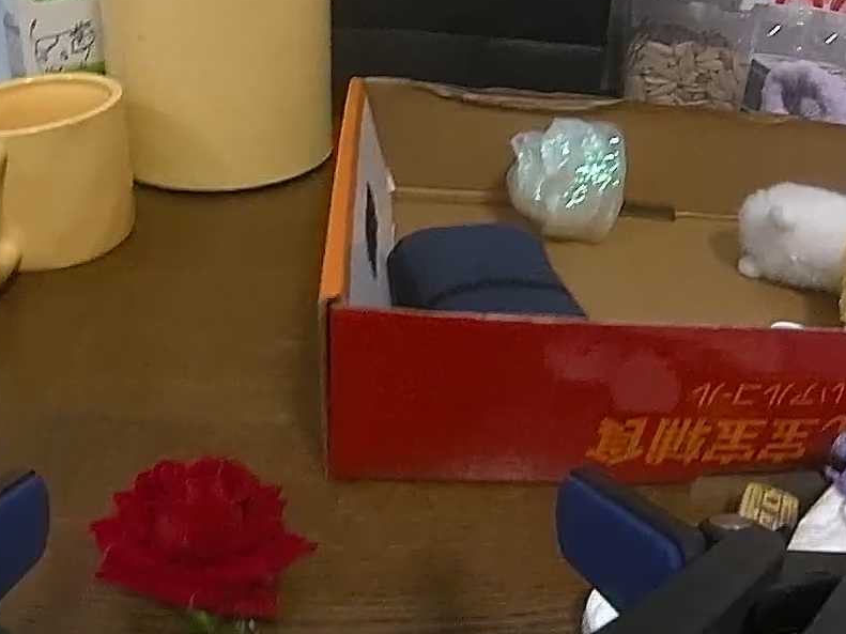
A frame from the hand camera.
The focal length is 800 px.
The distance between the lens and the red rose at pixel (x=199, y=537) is 211 millimeters.
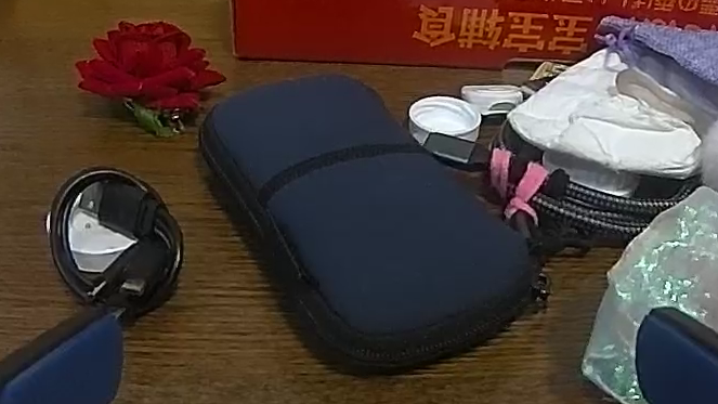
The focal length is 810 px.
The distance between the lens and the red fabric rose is 330 millimeters.
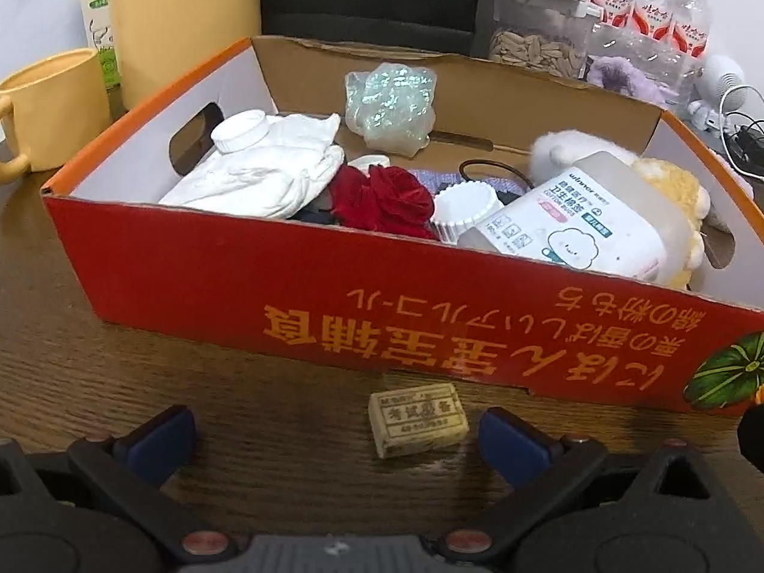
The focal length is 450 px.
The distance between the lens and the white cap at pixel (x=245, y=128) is 216 millimeters.
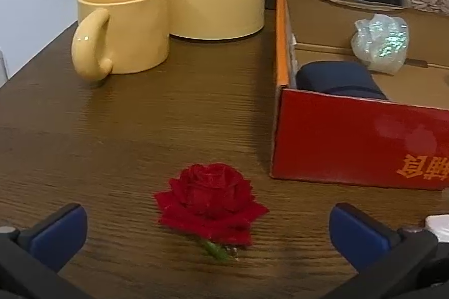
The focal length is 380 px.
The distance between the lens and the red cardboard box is 214 millimeters.
